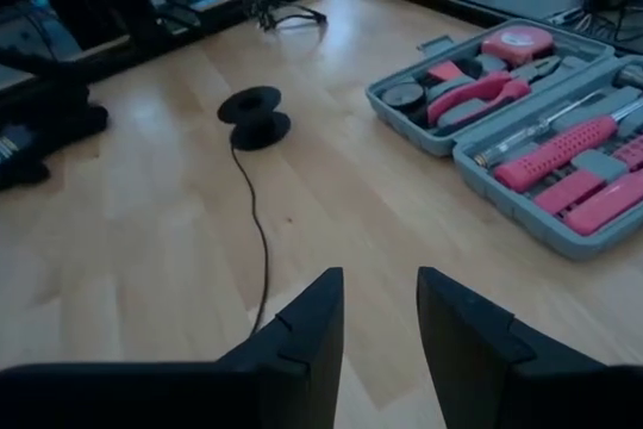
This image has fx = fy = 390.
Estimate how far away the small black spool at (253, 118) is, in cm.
41.0
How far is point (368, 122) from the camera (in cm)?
38.4
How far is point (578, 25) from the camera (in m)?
0.394
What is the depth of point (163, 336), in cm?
25.8
